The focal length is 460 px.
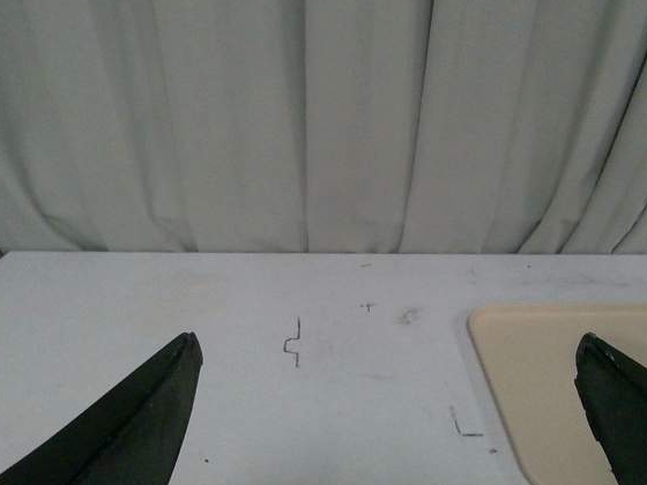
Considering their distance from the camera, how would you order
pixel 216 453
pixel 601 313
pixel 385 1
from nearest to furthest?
pixel 216 453 < pixel 385 1 < pixel 601 313

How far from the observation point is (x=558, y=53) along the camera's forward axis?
18.08 inches

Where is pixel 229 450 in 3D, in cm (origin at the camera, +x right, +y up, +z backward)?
(-7.3, -16.2, -36.0)

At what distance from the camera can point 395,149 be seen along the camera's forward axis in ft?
1.647

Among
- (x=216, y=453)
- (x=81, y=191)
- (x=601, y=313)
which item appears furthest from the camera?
(x=81, y=191)

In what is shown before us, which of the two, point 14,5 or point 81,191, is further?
point 81,191

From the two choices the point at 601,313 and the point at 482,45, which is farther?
the point at 601,313

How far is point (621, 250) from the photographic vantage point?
59.5 cm

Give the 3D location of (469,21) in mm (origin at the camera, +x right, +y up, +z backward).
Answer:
(138, 208, -426)

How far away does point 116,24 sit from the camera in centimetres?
43.6

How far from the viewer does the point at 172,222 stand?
568mm

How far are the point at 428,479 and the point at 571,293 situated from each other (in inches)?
12.36

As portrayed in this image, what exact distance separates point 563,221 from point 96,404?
59.4 cm

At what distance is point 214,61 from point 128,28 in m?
0.085

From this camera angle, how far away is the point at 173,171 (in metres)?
0.523

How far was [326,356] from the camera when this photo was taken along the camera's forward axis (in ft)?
1.471

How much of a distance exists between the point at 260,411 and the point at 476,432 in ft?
0.589

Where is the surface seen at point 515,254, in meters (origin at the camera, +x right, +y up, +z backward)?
(0.258, -0.016, -0.608)

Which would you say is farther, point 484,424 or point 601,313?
point 601,313

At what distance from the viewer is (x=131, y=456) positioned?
0.074 metres

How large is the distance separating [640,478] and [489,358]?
381 mm

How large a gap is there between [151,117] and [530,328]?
45.8cm

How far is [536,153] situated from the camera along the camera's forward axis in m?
0.519
